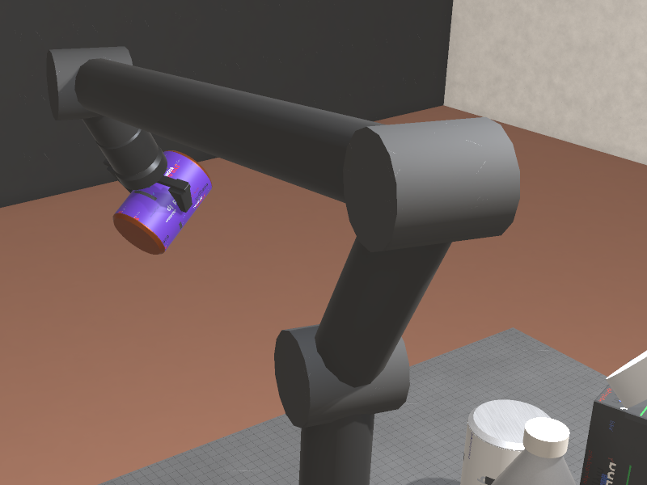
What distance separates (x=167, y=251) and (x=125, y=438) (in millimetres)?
1139

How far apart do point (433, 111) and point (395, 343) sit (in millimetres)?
4756

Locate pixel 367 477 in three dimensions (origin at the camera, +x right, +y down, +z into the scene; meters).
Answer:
(0.034, 0.181, 0.790)

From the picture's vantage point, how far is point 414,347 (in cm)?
298.8

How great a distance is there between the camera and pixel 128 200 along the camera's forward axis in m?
1.207

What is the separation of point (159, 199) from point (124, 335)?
1.850 meters

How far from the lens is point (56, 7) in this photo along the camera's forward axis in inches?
147.77

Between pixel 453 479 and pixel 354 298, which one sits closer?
pixel 354 298

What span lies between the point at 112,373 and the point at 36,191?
139.0 cm

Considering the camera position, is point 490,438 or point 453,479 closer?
point 490,438

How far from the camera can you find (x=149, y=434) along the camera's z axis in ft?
8.272

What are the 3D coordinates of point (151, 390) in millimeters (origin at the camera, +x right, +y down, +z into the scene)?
(-455, 390, 2712)

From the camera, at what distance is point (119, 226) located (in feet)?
4.001

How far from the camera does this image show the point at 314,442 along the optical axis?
76.6 cm

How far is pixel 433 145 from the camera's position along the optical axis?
1.877 feet

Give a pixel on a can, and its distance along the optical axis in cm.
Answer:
(158, 208), 119.5 cm

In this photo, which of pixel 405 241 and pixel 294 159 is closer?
pixel 405 241

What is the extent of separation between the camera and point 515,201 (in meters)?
0.588
